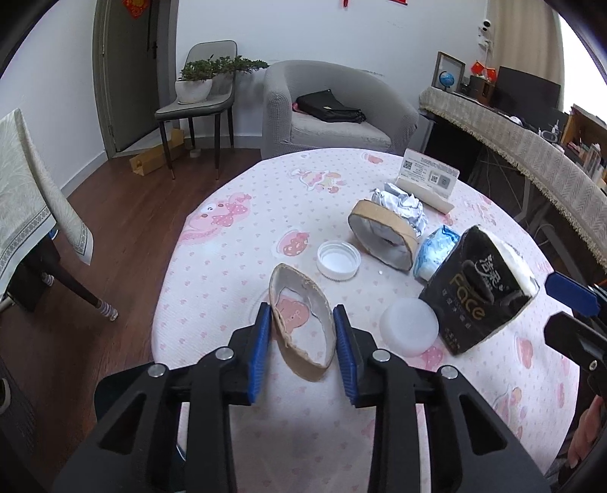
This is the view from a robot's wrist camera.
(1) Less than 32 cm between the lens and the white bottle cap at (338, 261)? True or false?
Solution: True
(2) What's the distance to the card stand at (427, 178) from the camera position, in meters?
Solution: 0.254 m
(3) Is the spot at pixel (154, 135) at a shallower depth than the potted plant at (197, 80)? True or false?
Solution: False
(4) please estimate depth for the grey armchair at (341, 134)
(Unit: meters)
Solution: 0.912 m
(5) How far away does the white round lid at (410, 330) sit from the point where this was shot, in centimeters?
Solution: 12.8 cm
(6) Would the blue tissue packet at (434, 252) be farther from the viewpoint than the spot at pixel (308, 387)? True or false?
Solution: True
